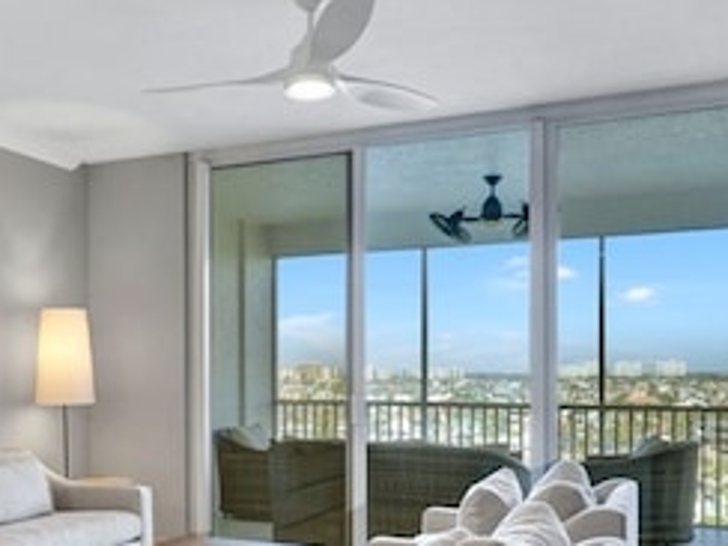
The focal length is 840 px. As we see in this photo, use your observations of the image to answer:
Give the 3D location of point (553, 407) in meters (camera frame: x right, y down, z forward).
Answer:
(0.99, 0.74, 4.64)

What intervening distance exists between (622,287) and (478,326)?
77cm

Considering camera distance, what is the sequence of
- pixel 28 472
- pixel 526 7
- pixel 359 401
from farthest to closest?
pixel 359 401 → pixel 28 472 → pixel 526 7

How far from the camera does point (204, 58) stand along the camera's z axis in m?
3.86

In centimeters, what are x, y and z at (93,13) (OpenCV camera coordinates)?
(-108, -101, 335)

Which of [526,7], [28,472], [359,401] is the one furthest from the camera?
[359,401]

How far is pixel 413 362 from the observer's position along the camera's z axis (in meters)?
5.01

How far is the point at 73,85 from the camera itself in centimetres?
416

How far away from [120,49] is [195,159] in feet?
5.91

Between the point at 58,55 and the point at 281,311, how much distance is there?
2156 millimetres

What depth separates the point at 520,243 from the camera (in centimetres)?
483

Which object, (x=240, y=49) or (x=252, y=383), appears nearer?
(x=240, y=49)

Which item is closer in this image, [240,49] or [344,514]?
[240,49]

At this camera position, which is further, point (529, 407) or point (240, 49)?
point (529, 407)

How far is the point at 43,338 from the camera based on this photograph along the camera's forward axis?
16.5 ft

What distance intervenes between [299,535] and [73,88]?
293cm

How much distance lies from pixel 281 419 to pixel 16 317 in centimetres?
177

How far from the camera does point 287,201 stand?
5.43m

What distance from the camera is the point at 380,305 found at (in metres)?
5.09

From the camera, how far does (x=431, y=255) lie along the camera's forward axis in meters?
5.04

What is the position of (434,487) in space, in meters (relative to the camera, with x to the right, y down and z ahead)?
(0.39, 1.26, 4.84)

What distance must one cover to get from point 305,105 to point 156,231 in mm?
1530

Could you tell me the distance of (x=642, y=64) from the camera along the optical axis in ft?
13.8
